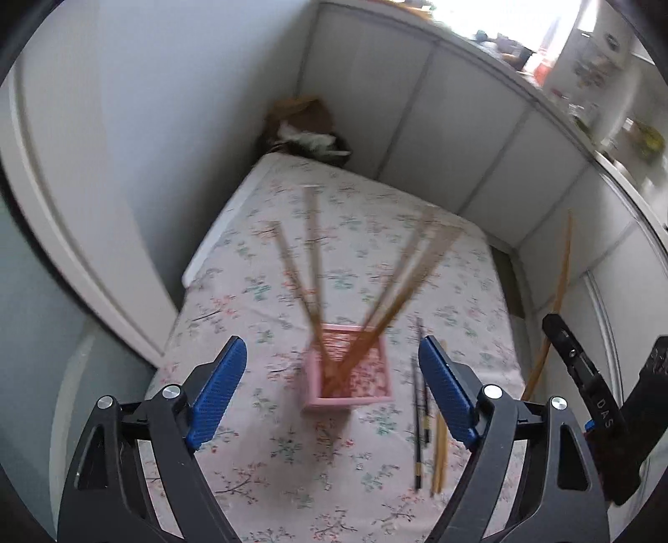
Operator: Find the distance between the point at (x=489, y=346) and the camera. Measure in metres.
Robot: Approximately 0.398m.
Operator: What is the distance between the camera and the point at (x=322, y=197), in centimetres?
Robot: Approximately 49.0cm.
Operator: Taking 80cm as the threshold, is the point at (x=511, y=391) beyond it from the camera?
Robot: Nope.
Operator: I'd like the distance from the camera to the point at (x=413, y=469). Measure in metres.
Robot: Approximately 0.252m.
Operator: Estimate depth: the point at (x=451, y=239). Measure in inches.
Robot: Approximately 20.5in.
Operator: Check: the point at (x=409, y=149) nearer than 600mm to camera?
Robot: Nope.
